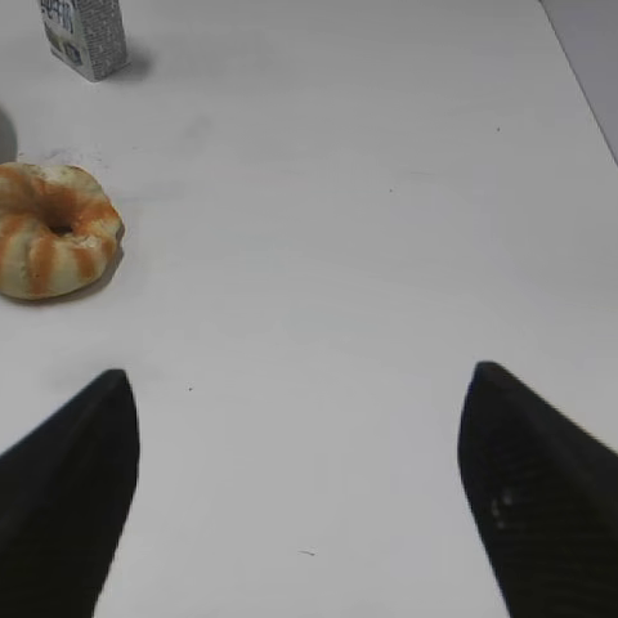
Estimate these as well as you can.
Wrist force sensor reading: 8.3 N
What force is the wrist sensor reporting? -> The wrist sensor is reporting 8.3 N.
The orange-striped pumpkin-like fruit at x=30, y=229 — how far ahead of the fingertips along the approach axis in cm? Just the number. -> 28.3
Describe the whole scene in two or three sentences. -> A mostly empty white surface is seen from above, with two dark, blurry gripper fingers at the lower left and right. A round, cream-coloured object with orange-brown stripes and a dimple in its middle sits at the left edge, and part of a small printed carton stands near the top left. A grey area lies beyond the surface's edge at the top right.
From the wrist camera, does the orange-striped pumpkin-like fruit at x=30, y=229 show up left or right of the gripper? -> left
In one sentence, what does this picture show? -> It shows an open gripper's view of a white tabletop with a striped, ring-like item and a small carton off to the left.
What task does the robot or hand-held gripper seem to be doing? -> It may be getting ready to pick up something from the white table, though its open fingers aren't holding anything yet.
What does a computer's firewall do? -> A firewall monitors network traffic and blocks connections that its rules don't allow.
